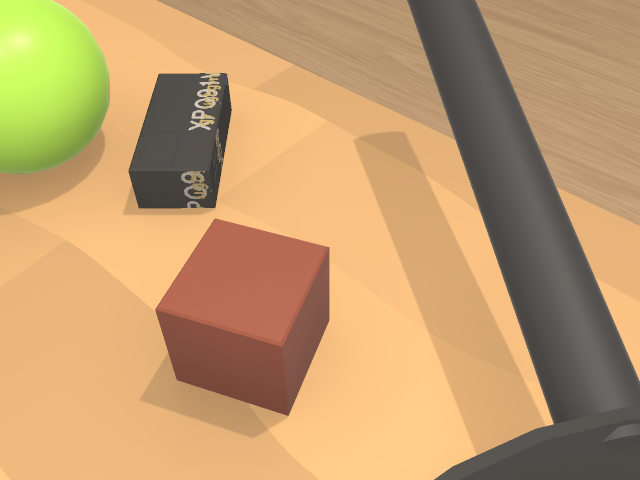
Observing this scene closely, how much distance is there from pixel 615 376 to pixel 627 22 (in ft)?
7.009

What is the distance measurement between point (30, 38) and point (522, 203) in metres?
0.174

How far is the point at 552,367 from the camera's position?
0.160m

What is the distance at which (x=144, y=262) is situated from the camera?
24.1 cm

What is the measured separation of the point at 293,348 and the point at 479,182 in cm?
7.1

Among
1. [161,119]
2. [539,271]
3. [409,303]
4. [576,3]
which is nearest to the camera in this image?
[539,271]

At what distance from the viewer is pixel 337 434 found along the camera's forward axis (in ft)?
0.636

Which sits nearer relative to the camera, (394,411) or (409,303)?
(394,411)

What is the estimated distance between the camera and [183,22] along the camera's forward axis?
0.358 metres

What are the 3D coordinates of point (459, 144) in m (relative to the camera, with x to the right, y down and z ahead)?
(0.043, -0.029, 0.205)

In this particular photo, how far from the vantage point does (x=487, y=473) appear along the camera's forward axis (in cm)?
14.0

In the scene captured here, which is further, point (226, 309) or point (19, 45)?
point (19, 45)

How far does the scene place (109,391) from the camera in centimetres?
20.4

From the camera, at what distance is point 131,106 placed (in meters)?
0.306

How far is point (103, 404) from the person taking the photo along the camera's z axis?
0.661 ft

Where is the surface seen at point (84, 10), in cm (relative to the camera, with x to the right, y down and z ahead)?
(-12.9, -12.6, 36.8)

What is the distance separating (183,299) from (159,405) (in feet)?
0.132
